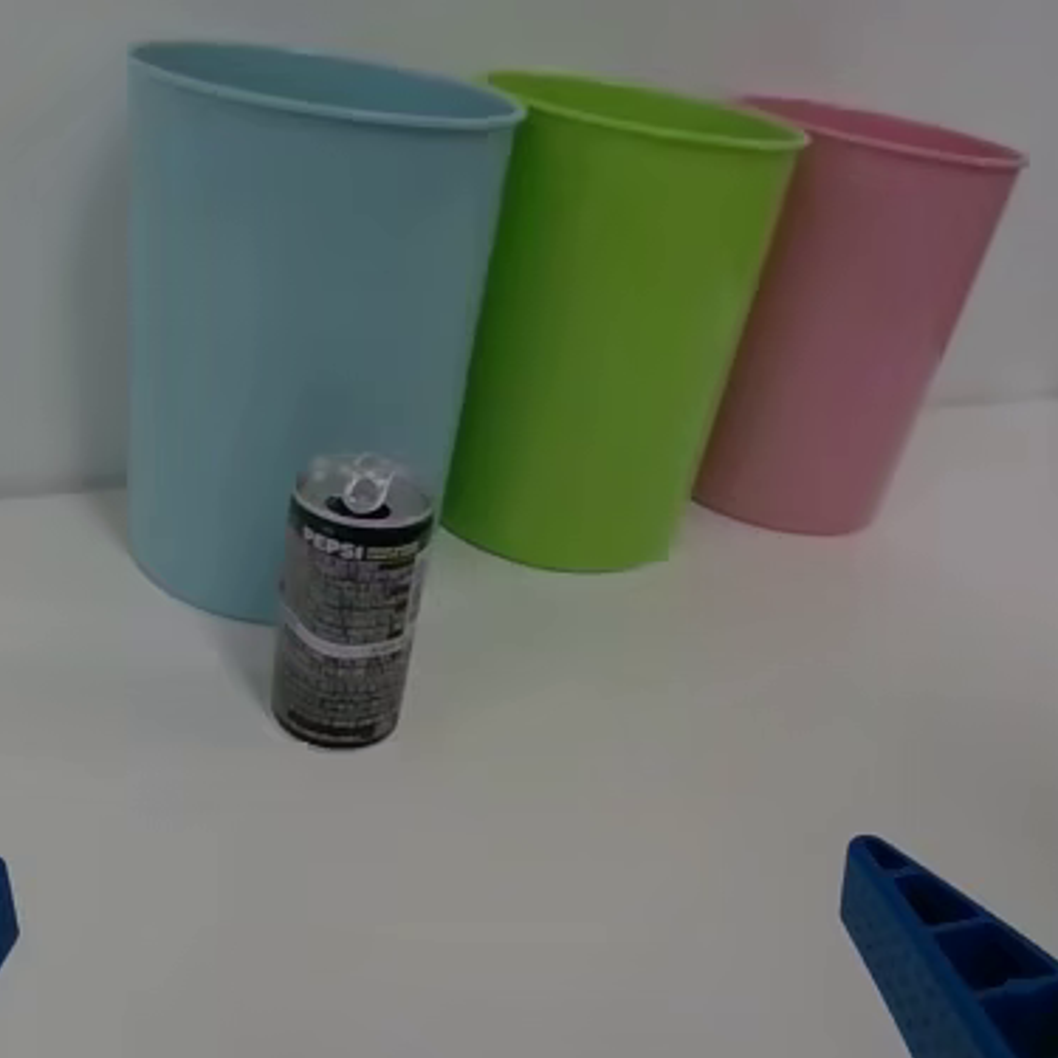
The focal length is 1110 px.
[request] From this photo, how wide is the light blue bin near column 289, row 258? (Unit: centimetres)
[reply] The breadth of the light blue bin near column 289, row 258 is about 14.2 centimetres.
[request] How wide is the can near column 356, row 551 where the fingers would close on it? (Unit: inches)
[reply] The breadth of the can near column 356, row 551 is about 2.0 inches.
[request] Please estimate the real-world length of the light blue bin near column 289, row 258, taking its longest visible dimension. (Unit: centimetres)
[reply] The real-world length of the light blue bin near column 289, row 258 comes to approximately 26.7 centimetres.
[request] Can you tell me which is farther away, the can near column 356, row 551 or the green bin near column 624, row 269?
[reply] Of the can near column 356, row 551 and the green bin near column 624, row 269, the one with the larger depth is the green bin.
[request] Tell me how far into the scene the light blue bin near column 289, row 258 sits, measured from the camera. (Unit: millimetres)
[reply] From the lens, the light blue bin near column 289, row 258 is about 417 millimetres away.
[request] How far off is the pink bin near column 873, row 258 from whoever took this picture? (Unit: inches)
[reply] Seen from the camera, the pink bin near column 873, row 258 lies at a depth of 22.8 inches.
